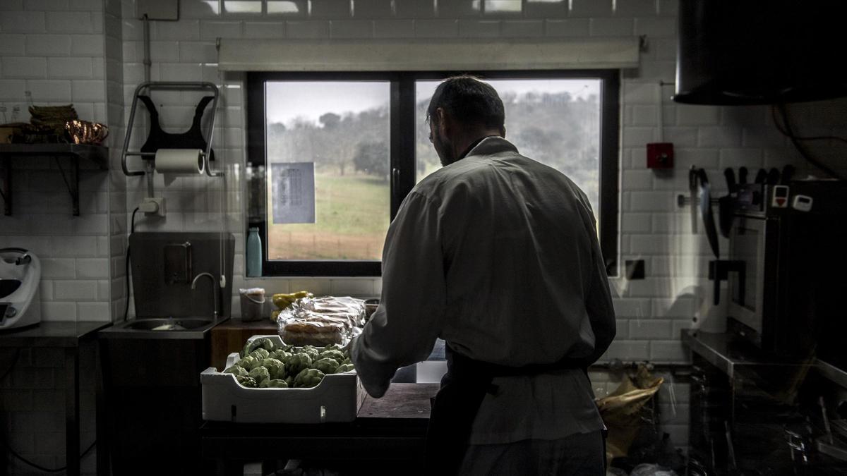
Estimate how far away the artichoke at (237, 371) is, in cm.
212.5
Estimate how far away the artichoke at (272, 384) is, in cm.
207.8
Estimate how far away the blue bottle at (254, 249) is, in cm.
394.7
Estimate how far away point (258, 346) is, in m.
2.45
